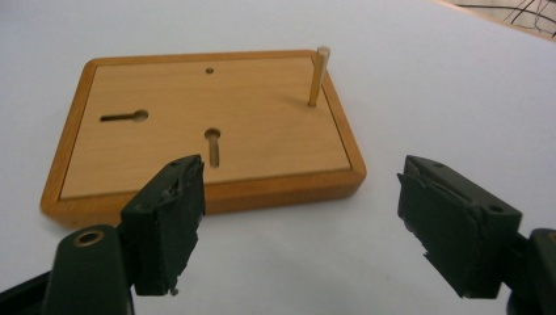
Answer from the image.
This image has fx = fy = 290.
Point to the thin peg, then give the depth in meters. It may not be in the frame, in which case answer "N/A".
(317, 78), 0.176 meters
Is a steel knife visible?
No
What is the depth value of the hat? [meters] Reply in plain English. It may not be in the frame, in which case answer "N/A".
N/A
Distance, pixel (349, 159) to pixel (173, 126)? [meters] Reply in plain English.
Best guess: 0.108 meters.
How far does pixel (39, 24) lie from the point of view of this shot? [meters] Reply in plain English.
I'd say 0.253 meters.
